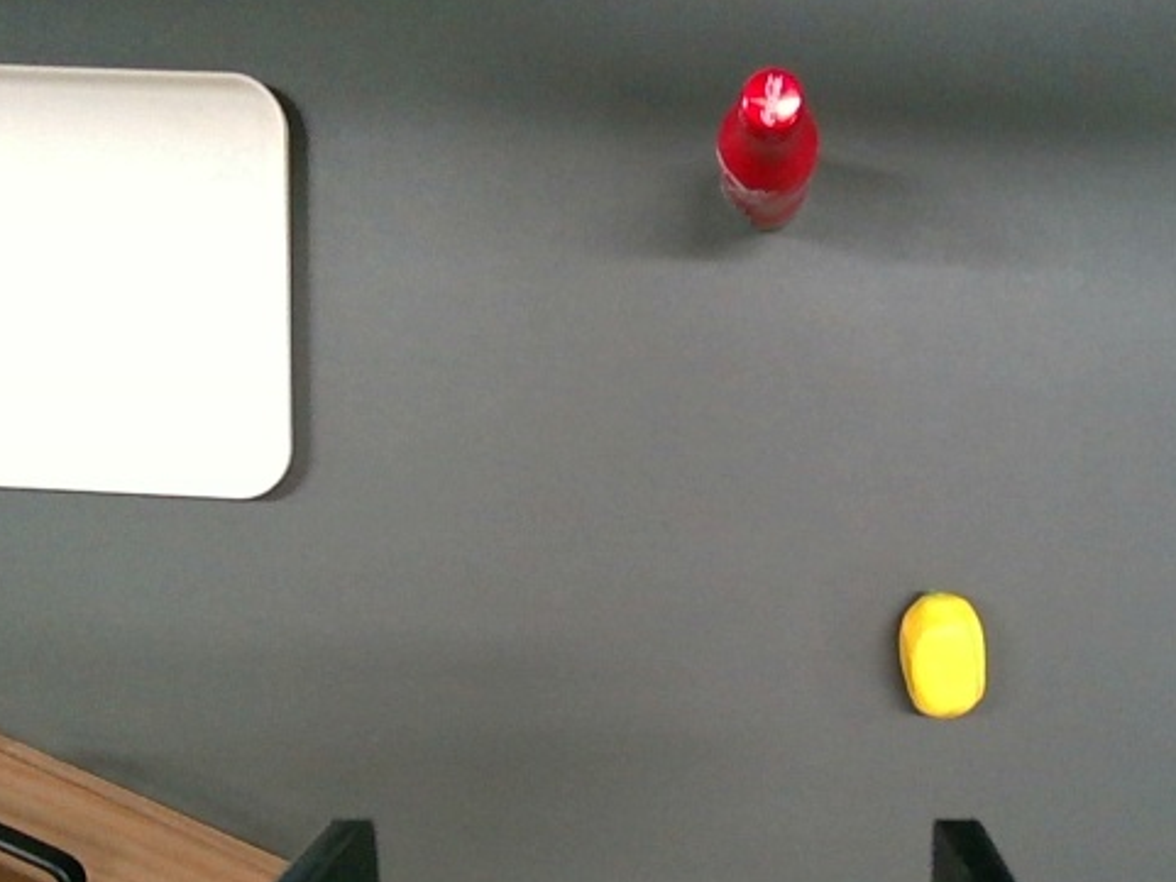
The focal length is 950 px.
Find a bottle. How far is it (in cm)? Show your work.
Location: (766, 147)
Endpoints: (717, 149), (817, 149)
Apparent size = 817 - 717 = 100 px
Physical size ≈ 4.8 cm
Depth = focal length * physical size / apparent size = 950 * 4.8 / 100 = 45.6 cm
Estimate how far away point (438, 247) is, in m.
0.594
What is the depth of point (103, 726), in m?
0.646
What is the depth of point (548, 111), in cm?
58.0
